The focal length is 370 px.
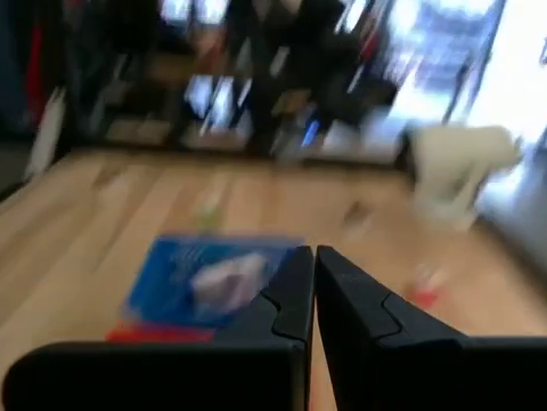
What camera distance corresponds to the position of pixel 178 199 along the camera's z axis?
59.7 centimetres

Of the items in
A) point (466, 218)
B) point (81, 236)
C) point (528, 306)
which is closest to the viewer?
point (528, 306)

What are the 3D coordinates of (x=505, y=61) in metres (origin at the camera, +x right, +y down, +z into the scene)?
(2.254, -1.401, 3.497)

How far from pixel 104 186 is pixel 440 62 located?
157.48 inches

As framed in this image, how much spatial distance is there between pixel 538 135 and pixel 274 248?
392.5cm

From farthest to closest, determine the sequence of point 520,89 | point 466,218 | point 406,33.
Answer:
1. point 406,33
2. point 520,89
3. point 466,218

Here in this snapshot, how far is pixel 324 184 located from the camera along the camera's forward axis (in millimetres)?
693

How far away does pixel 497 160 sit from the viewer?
1.714ft

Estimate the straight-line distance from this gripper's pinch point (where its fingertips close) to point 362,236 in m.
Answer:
0.45

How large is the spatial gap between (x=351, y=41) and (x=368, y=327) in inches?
17.86

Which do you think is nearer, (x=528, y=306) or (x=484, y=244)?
(x=528, y=306)

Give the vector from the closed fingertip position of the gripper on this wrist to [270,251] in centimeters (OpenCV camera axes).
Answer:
(-1.7, 3.2, 28.9)

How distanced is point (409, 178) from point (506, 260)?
0.583 feet

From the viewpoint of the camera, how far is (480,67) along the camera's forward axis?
3679 mm

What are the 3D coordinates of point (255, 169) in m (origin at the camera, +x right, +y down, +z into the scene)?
(-0.034, -0.070, 0.727)

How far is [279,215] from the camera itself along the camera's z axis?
1.895 ft

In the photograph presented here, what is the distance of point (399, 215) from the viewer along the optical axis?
0.61 m

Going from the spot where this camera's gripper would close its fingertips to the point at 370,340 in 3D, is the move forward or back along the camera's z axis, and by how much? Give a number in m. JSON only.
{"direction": "back", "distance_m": 0.050}

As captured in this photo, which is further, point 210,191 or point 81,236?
point 210,191

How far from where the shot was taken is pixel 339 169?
75.9 centimetres

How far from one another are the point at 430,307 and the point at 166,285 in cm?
29.1

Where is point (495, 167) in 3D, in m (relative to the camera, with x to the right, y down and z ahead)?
(0.321, -0.055, 0.525)

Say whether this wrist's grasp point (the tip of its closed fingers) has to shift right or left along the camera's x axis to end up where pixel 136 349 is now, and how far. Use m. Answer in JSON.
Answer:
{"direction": "left", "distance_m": 0.027}

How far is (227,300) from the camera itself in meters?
0.35

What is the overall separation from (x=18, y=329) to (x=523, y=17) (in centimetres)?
428.2

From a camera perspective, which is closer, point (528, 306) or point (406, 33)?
point (528, 306)

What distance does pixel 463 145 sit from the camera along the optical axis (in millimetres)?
524
